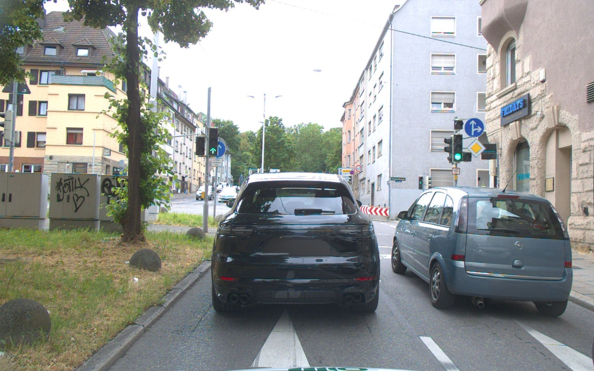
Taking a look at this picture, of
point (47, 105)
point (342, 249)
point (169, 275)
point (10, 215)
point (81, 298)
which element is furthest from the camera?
point (47, 105)

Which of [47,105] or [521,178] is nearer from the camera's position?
[521,178]

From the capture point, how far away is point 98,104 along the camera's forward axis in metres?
46.4

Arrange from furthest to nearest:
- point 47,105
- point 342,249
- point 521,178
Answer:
point 47,105 > point 521,178 > point 342,249

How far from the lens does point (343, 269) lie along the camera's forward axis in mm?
5226

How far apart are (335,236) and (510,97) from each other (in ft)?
43.2

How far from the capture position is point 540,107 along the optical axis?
46.5 ft

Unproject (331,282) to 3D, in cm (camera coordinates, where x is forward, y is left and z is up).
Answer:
(515, -31, -99)

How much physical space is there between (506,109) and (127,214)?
12219 millimetres

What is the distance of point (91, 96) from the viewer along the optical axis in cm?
4638

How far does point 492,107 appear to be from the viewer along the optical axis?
1767 cm

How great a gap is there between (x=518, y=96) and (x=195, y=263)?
1164 centimetres

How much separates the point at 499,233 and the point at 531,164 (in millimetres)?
9523

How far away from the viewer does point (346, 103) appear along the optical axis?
215ft

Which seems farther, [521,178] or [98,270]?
[521,178]

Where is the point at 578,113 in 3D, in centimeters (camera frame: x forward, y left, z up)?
(1236, -684, 163)

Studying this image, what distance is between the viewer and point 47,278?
632 centimetres

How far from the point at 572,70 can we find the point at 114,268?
1161 centimetres

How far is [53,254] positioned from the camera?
8.65 m

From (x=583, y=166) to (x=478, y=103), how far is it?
27.1m

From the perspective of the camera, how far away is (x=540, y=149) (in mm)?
14259

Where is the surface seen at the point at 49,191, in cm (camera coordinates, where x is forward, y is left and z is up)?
(1263, 638, -23)

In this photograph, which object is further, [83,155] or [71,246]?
[83,155]
